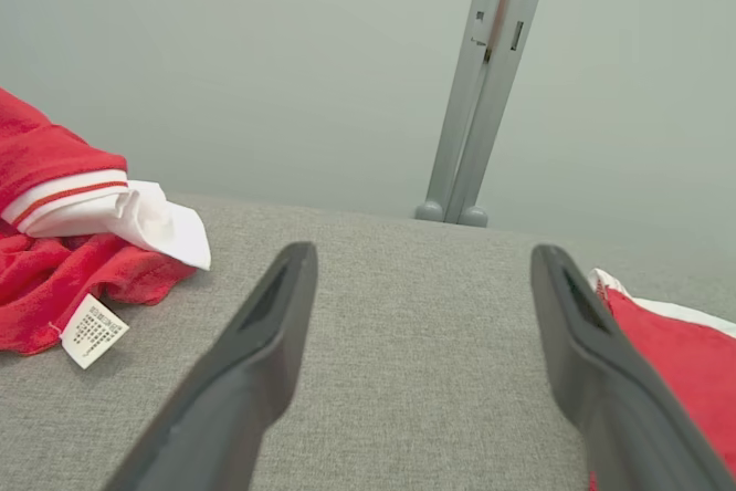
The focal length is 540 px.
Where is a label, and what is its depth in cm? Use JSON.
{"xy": [94, 328], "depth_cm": 25.0}
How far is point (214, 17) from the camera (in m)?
0.626
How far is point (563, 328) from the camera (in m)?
0.087
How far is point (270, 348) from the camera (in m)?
0.079
